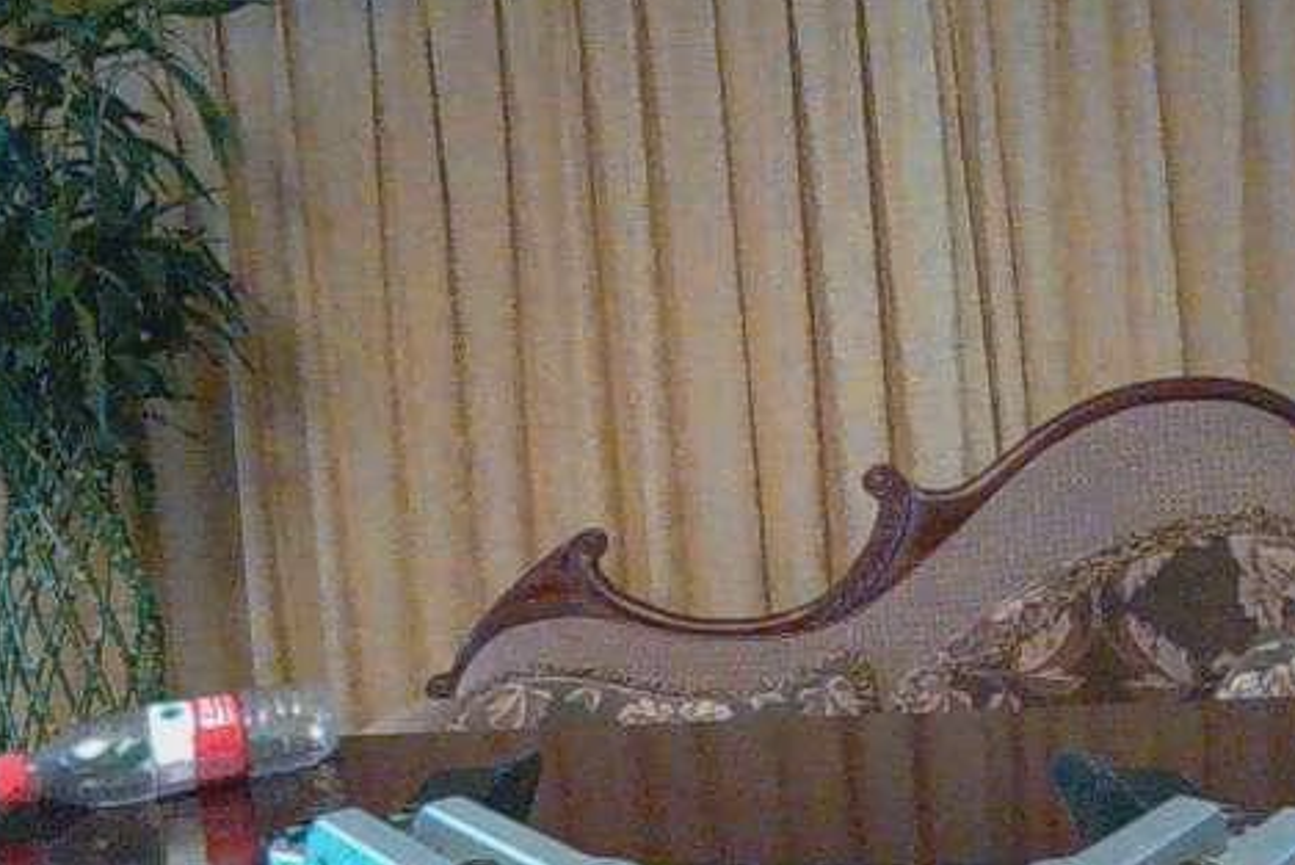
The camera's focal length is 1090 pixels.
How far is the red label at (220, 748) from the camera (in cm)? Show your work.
Physical size ≈ 5.8 cm
Opposite edges: (220, 695), (220, 780)
Apparent size = 780 - 695 = 85 px
Distance = focal length × physical size / apparent size = 1090 × 5.8 / 85 = 74.4 cm
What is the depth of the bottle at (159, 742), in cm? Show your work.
Physical size ≈ 6.1 cm
Opposite edges: (152, 704), (170, 793)
Apparent size = √((170 - 152)² + (793 - 704)²) = 91 px
Distance = focal length × physical size / apparent size = 1090 × 6.1 / 91 = 73.1 cm
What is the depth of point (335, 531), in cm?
268.1
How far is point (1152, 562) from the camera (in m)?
1.616
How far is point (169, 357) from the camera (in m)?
2.298
